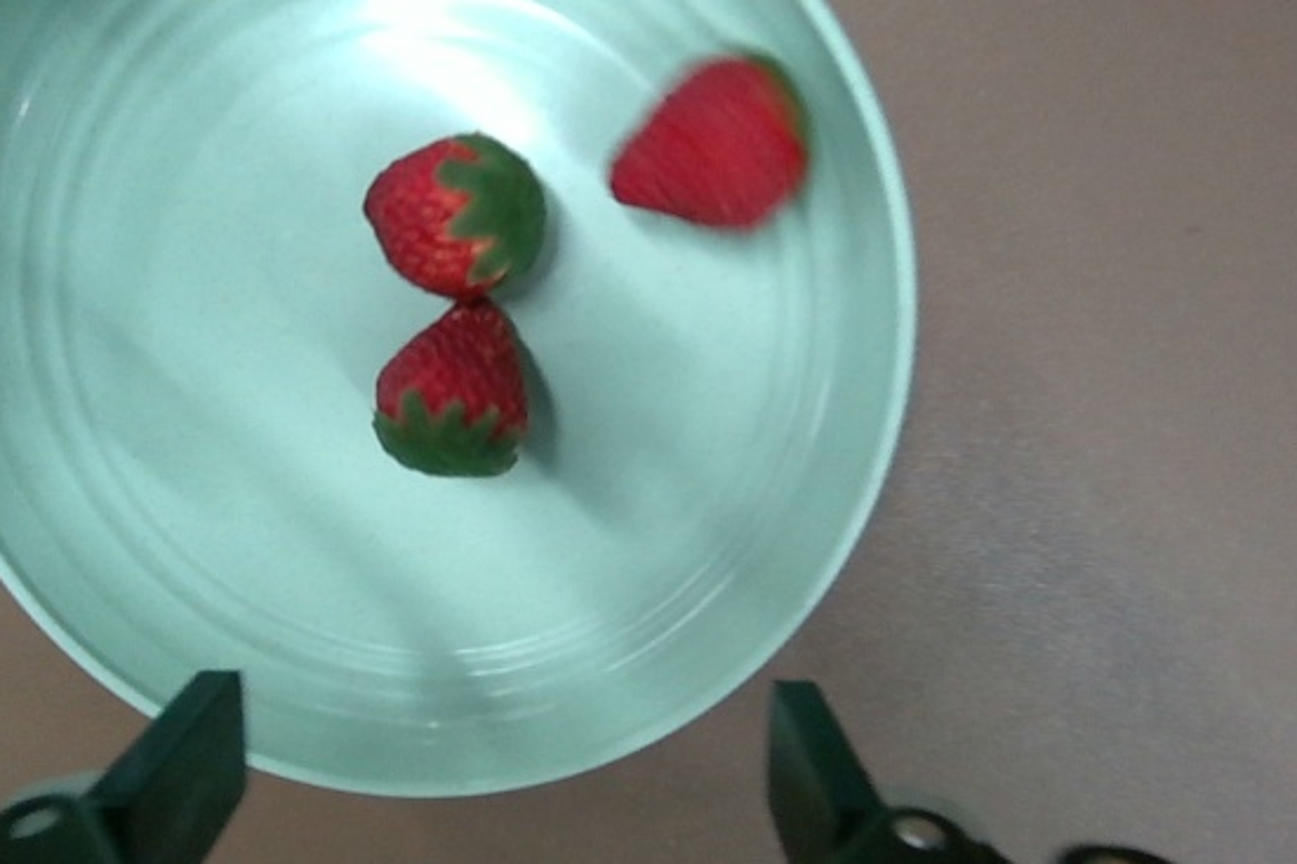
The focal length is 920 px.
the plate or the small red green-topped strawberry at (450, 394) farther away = the plate
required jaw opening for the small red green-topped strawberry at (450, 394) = 0.029 meters
